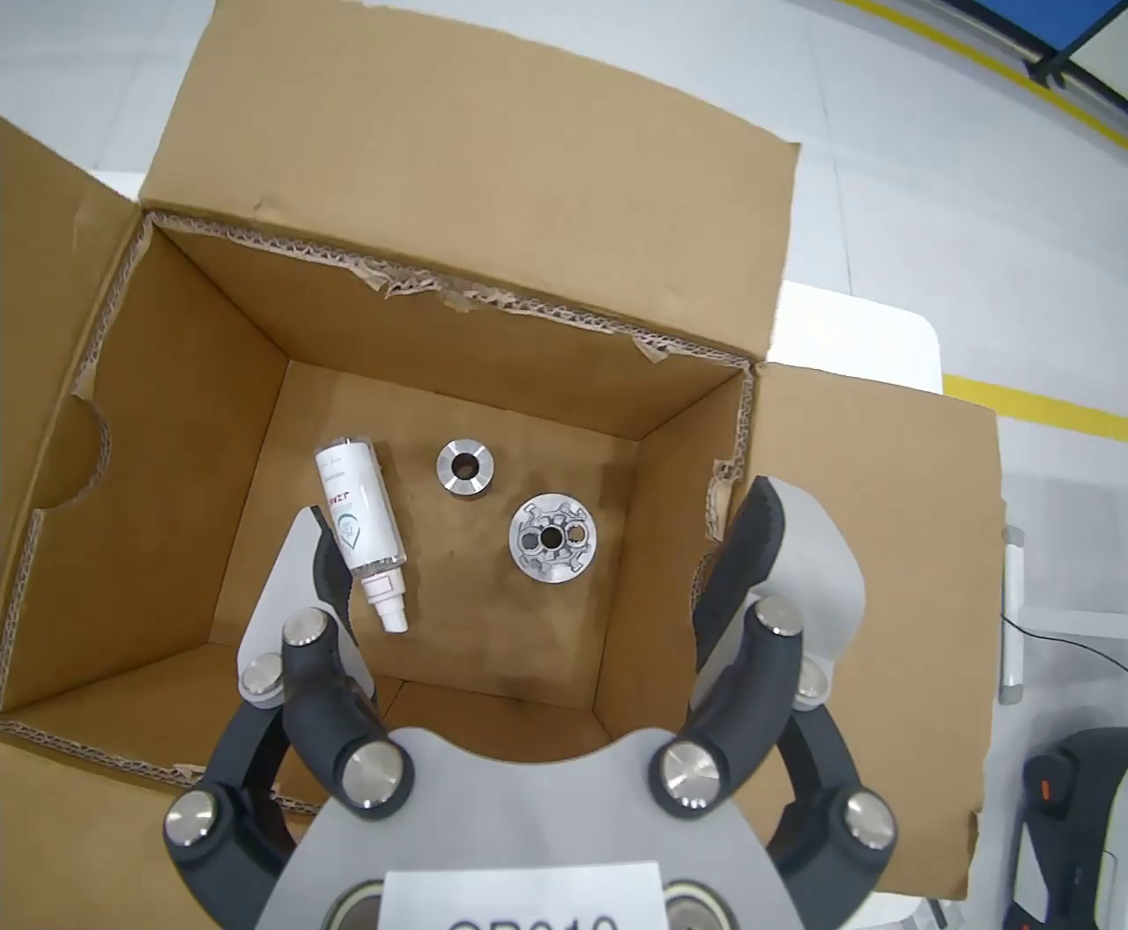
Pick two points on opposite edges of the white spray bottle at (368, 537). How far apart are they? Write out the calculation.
Physical span ≈ 14.0 cm
Edges: (339, 440), (396, 632)
Span in pixels = sqrt((396 - 339)^2 + (632 - 440)^2) = 200 px
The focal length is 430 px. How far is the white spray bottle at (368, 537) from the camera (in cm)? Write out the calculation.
Depth = focal length * physical span / span in pixels = 430 * 14.0 / 200 = 30.1 cm
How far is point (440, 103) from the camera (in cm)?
22.2
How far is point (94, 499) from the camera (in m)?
0.21
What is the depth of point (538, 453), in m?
0.36
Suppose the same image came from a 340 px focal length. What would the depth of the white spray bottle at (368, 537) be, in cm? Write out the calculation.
Depth = focal length * physical span / span in pixels = 340 * 14.0 / 200 = 23.8 cm
